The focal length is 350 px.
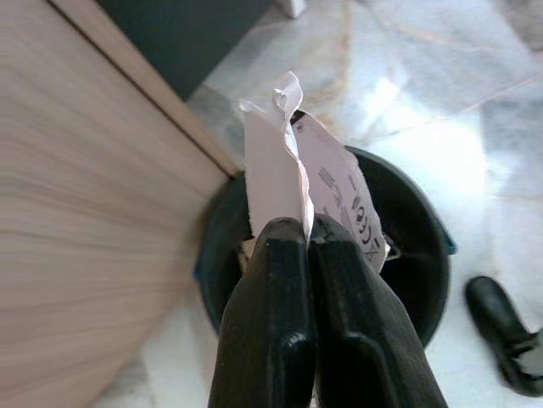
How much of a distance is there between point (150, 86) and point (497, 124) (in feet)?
2.176

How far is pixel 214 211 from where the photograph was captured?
468 millimetres

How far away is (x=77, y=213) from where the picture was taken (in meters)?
0.288

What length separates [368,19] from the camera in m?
0.784

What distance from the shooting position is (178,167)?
0.361 m

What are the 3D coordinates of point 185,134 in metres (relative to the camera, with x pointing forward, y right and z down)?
(0.341, -0.088, -0.067)

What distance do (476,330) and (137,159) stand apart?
0.610 m

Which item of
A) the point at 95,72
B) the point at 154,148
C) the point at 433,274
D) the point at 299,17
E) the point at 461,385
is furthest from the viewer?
the point at 299,17

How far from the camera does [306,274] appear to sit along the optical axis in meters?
0.065

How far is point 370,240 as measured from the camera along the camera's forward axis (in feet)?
0.469

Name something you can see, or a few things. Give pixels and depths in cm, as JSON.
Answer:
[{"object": "folded white wrapper", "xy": [293, 161], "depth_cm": 9.8}]

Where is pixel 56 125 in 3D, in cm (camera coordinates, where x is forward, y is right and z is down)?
(22.6, -14.4, -5.1)

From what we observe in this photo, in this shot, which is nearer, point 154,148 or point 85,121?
point 85,121

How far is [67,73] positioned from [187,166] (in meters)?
0.170

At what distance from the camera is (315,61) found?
0.796 m

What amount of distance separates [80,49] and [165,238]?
0.837ft

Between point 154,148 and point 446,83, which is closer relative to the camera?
point 154,148

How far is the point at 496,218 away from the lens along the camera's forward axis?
2.057ft
